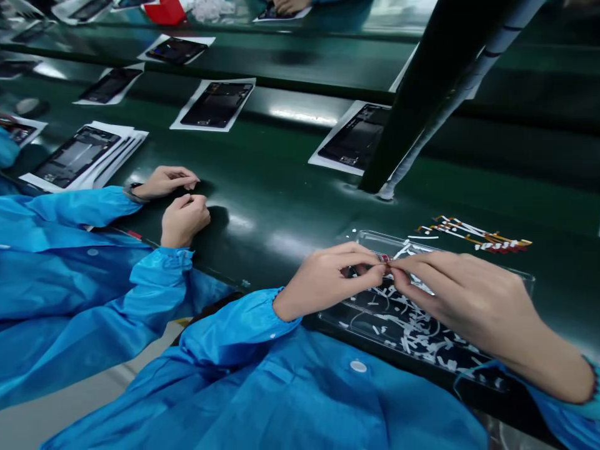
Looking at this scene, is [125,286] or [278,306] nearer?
[278,306]

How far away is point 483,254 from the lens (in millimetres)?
350

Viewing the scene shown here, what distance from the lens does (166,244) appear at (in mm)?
365

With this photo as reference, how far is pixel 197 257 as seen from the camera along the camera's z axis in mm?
433

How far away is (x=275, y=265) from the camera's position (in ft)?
1.241

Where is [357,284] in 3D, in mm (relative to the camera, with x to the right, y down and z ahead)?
(61, 85, 212)

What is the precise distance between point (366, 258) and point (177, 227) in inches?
13.67

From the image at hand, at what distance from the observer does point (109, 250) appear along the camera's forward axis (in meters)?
0.452

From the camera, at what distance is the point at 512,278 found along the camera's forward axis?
17.1 centimetres

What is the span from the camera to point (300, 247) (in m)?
0.388

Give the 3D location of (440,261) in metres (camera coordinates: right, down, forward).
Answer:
(0.129, 0.045, 0.184)

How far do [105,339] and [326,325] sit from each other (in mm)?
348

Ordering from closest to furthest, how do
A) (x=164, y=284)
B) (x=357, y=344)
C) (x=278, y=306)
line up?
(x=278, y=306) → (x=357, y=344) → (x=164, y=284)

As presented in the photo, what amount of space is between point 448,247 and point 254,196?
0.416 m

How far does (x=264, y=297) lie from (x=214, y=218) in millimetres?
300

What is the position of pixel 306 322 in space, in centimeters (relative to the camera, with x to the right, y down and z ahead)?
(1.1, 22.3, 33.5)

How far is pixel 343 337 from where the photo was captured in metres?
0.323

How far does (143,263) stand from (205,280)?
0.255 meters

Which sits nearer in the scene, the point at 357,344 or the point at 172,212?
the point at 357,344

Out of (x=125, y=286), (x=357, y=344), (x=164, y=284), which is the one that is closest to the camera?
(x=357, y=344)

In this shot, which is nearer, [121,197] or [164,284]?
[164,284]

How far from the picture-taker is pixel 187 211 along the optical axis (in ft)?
1.224

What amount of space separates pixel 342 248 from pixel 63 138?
0.924 meters
